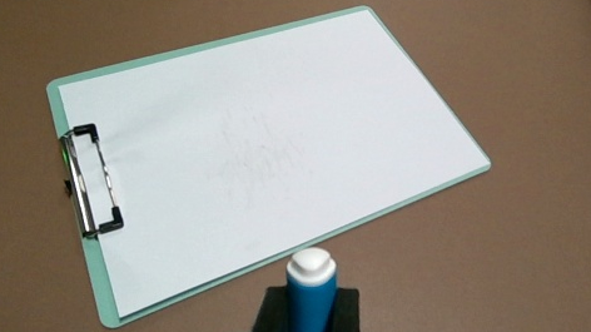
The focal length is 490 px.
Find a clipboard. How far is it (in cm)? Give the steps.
Pixel: (219, 157)
Endpoints: (76, 208), (415, 64)
Apparent span = sqrt((415 - 76)^2 + (208 - 64)^2) = 368 px
Real span: about 30.9 cm
Distance = focal length * real span / apparent span = 490 * 30.9 / 368 = 41.1 cm
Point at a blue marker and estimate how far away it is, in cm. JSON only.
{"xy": [311, 267], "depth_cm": 14.2}
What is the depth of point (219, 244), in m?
0.333
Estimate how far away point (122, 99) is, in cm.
39.6
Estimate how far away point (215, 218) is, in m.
0.344
